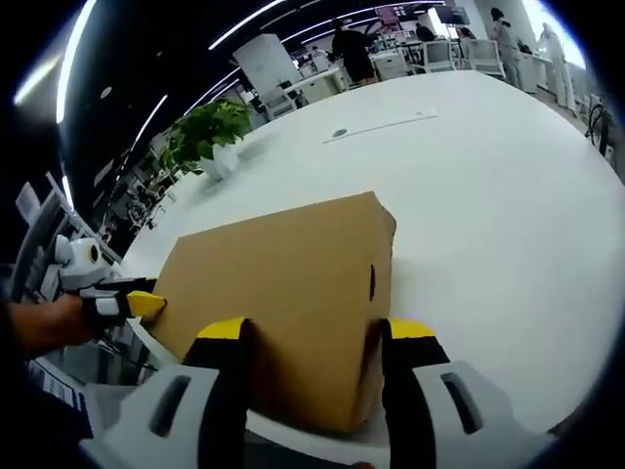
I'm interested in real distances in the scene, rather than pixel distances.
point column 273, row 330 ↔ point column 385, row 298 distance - 7.0cm
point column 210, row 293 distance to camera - 15.1cm
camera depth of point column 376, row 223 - 12.8cm
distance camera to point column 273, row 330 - 10.6cm
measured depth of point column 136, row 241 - 106.8cm
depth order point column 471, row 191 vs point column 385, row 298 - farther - point column 471, row 191
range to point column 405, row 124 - 38.3cm
